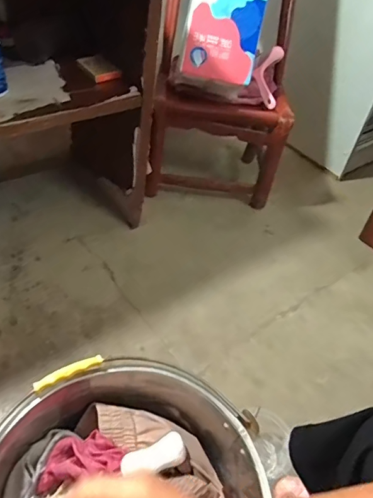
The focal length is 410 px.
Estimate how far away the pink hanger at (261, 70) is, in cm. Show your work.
Edge pixels: (276, 45), (266, 108)
Actual size ≈ 17.0 cm
Apparent size = √((276 − 266)² + (108 − 45)²) = 64 px
Distance = focal length × actual size / apparent size = 410 × 17.0 / 64 = 108.9 cm
